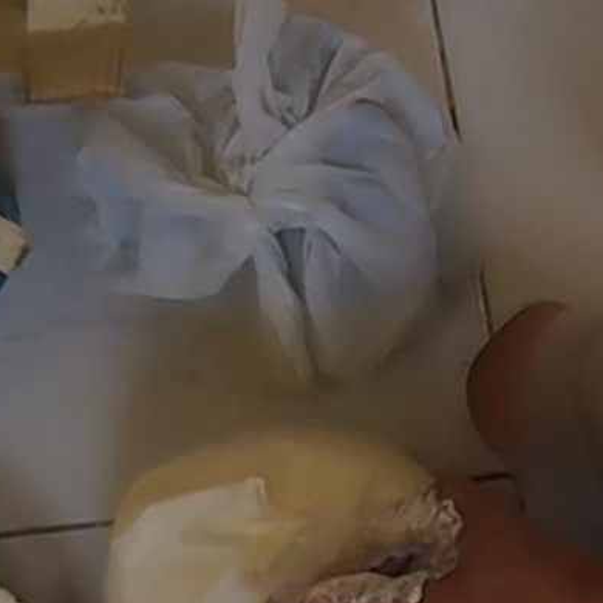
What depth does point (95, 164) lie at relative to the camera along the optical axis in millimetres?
592

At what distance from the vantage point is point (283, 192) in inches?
21.10

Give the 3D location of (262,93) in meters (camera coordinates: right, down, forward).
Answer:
(-0.021, -0.112, 0.533)

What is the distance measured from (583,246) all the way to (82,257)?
32.7 cm

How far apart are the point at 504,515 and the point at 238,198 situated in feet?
0.755

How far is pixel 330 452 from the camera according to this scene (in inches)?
21.52

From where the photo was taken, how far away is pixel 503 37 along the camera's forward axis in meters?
0.679

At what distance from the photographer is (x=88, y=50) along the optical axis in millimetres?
576

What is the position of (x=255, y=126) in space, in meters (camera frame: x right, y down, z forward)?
(-0.024, -0.094, 0.534)

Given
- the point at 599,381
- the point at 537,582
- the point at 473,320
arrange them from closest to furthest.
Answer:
the point at 537,582, the point at 599,381, the point at 473,320

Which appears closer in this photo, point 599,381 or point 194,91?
point 599,381

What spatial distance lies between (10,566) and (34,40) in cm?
31.6

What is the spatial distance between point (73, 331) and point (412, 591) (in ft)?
1.072

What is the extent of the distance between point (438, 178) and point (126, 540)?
0.263 metres

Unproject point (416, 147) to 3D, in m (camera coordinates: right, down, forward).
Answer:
(0.064, -0.086, 0.557)

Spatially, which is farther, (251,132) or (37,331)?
(37,331)

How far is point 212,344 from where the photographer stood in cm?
63.2

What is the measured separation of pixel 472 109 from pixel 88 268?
0.276 m

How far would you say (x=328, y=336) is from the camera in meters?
0.583

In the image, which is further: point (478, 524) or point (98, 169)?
point (98, 169)

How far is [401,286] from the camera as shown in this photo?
0.557 metres

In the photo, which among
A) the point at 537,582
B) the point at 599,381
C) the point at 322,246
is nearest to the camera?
the point at 537,582

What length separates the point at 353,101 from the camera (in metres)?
0.550
